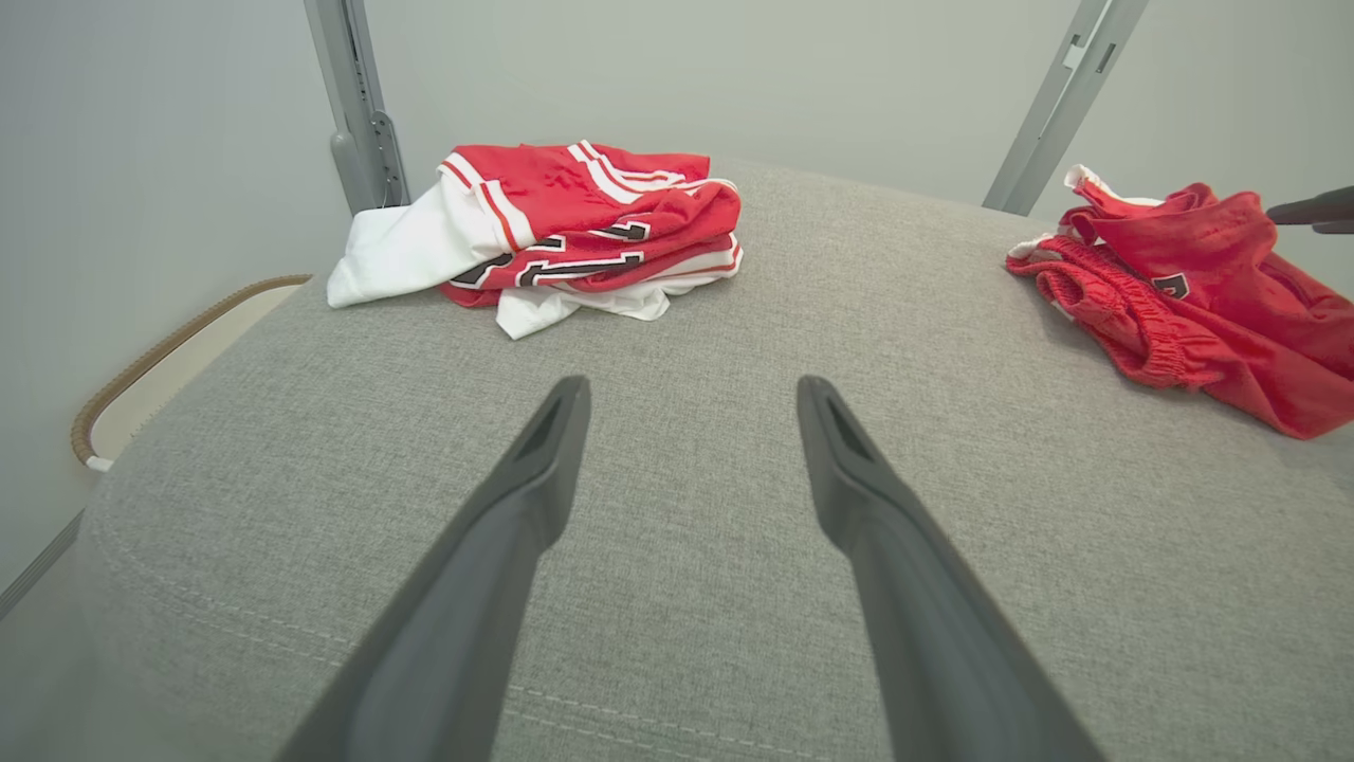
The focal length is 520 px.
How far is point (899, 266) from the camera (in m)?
0.35
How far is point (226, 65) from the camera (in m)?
0.53
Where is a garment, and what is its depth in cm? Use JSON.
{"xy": [580, 218], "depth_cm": 26.7}
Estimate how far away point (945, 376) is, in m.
0.28
